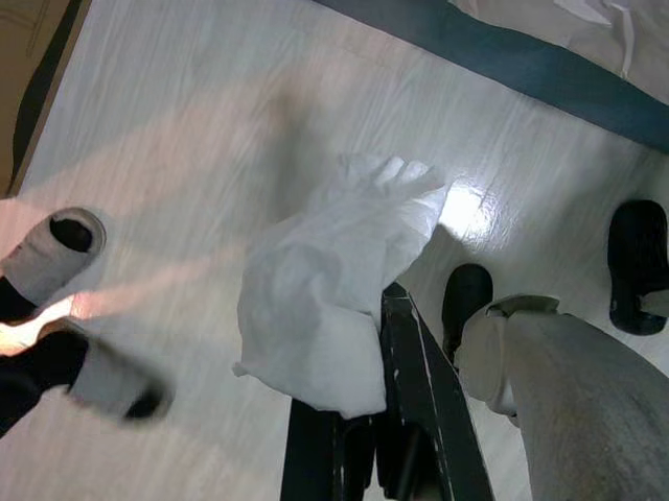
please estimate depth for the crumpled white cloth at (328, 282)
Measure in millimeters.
77 mm
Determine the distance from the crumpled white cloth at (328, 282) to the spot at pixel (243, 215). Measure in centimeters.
62.6 cm
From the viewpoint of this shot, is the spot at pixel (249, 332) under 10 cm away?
yes
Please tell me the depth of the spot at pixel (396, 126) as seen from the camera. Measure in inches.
24.8 in
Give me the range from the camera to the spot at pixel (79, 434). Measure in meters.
0.767 m
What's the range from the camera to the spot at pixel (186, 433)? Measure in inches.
29.4 in
